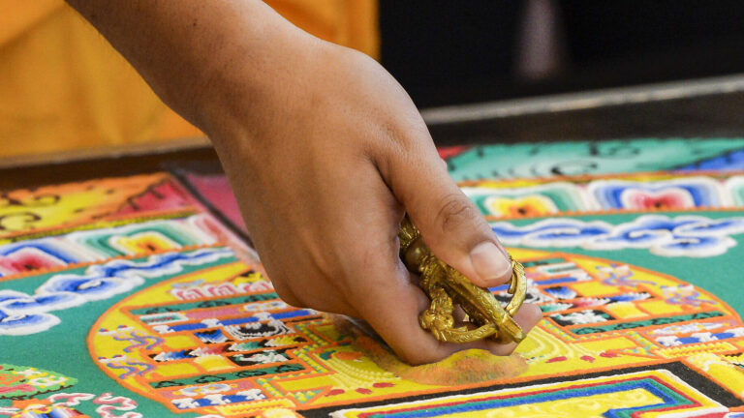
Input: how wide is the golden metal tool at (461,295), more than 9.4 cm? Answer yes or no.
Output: No.
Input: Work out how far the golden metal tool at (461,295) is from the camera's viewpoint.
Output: 60.4 cm.
